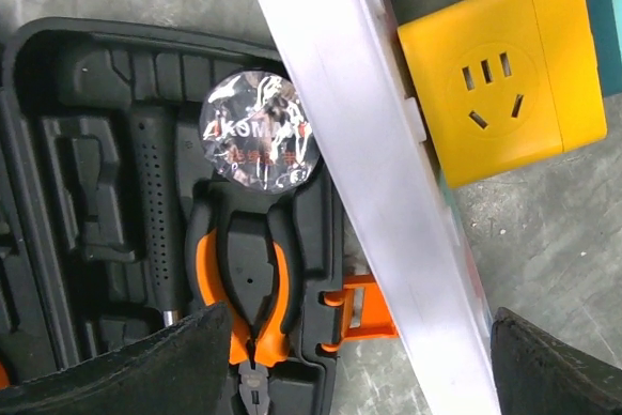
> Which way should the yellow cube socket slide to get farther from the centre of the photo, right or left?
Right.
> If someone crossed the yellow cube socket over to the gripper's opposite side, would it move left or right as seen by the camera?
Left.
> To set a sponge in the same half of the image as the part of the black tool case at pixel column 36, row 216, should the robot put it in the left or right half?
Left.
